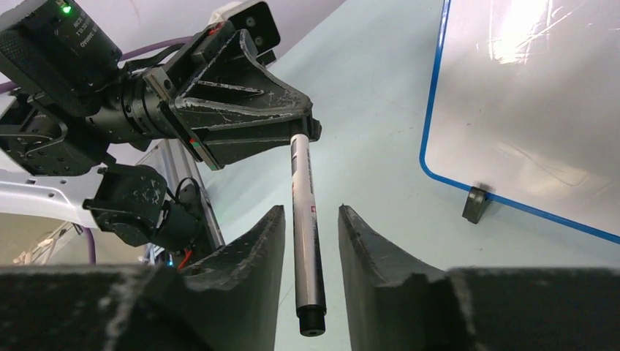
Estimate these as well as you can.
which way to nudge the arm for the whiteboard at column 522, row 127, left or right right
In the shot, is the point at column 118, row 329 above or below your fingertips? below
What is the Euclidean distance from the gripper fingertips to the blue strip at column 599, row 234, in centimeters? 23.2 cm
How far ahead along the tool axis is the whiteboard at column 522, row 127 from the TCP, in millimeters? 107 mm
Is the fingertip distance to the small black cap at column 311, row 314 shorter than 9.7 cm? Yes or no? yes
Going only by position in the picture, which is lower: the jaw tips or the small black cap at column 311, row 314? the small black cap at column 311, row 314
